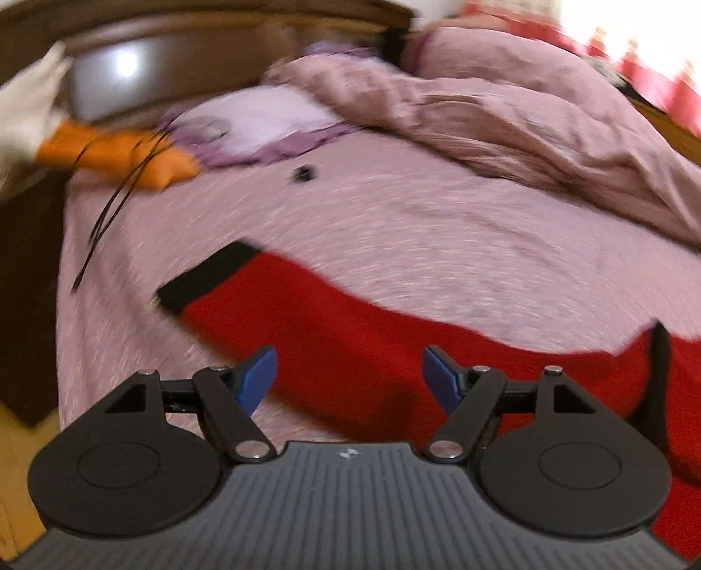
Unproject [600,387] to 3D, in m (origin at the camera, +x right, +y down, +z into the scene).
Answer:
(0.164, 0.074, 0.160)

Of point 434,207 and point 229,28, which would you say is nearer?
point 434,207

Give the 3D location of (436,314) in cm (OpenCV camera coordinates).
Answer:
(7.1, 3.2, 26.2)

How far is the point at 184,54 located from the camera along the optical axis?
695 millimetres

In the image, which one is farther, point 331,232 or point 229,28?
point 229,28

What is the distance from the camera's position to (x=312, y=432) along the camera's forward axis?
0.181 m

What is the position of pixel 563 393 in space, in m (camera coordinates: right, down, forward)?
(0.063, 0.035, 0.078)

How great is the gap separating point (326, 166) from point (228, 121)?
0.880 ft

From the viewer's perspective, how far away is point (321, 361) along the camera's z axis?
0.671ft

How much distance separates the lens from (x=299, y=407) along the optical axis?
192 millimetres

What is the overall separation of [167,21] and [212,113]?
1.425 feet

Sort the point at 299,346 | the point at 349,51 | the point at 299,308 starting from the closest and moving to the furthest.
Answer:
the point at 299,346, the point at 299,308, the point at 349,51

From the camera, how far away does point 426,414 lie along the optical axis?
0.564ft

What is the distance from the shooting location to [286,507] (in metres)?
0.044

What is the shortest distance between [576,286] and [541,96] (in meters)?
0.489

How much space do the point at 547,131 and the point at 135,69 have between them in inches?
38.89

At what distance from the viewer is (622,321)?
25.9 cm

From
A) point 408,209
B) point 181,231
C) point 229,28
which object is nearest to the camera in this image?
point 181,231

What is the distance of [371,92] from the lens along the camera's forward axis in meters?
0.676

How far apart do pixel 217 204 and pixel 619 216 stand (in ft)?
2.263

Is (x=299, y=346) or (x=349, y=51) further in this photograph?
(x=349, y=51)

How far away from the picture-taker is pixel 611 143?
431mm

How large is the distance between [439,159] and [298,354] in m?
0.513
